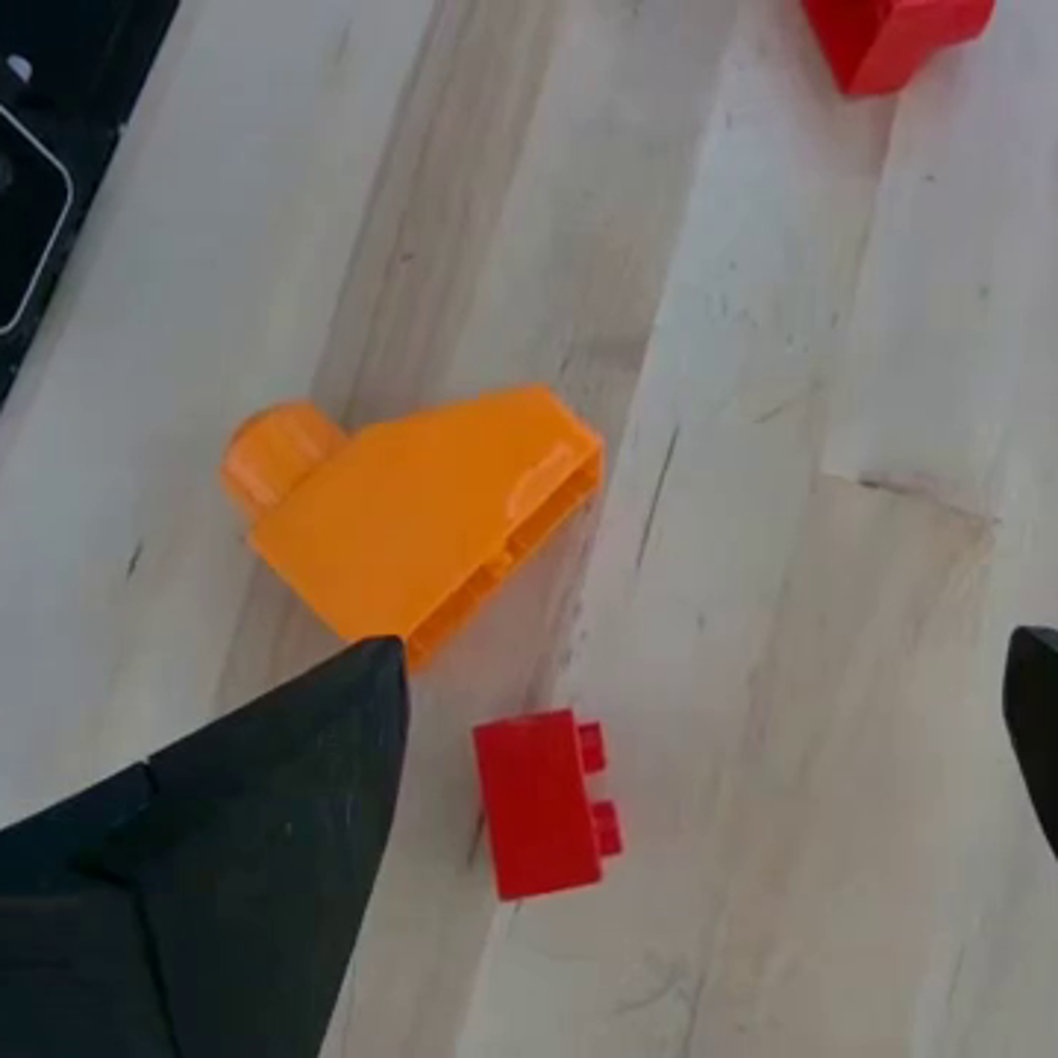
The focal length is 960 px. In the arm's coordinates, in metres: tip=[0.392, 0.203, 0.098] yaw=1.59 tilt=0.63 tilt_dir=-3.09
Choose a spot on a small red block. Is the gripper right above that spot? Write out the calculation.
Small red block: pixel (548, 800)
Going straight down, the gripper lands at: (696, 737)
Gap right in the image ≈ -0.028 m
Gap up in the image ≈ -0.013 m
Image right, in the arm's axes = (cos(yaw), sin(yaw)) = (cos(1.59), sin(1.59)) = (-0.019, 1.000)
Image up, in the arm's axes = (-sin(yaw), cos(yaw)) = (-1.000, -0.019)
Move = gap right · image right + gap up · image up = -0.028 · (-0.019, 1.000) + (-0.013) · (-1.000, -0.019) = (0.014, -0.028) m
Target = tip + move = (0.392, 0.203) + (0.014, -0.028) = (0.406, 0.175) m
Distance to move = √(0.014² + (-0.028)²) = 0.031 m
Lined up (within 0.02 m)? 0.031 ≥ 0.02, so no
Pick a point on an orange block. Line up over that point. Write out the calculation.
Orange block: pixel (415, 506)
Going straight down, the gripper lands at: (696, 737)
Gap right in the image ≈ -0.055 m
Gap up in the image ≈ 0.041 m
Image right, in the arm's axes = (cos(yaw), sin(yaw)) = (cos(1.59), sin(1.59)) = (-0.019, 1.000)
Image up, in the arm's axes = (-sin(yaw), cos(yaw)) = (-1.000, -0.019)
Move = gap right · image right + gap up · image up = -0.055 · (-0.019, 1.000) + 0.041 · (-1.000, -0.019) = (-0.040, -0.056) m
Target = tip + move = (0.392, 0.203) + (-0.040, -0.056) = (0.352, 0.147) m
Distance to move = √((-0.040)² + (-0.056)²) = 0.069 m
Already lined up (within 0.02 m)? 0.069 ≥ 0.02, so no
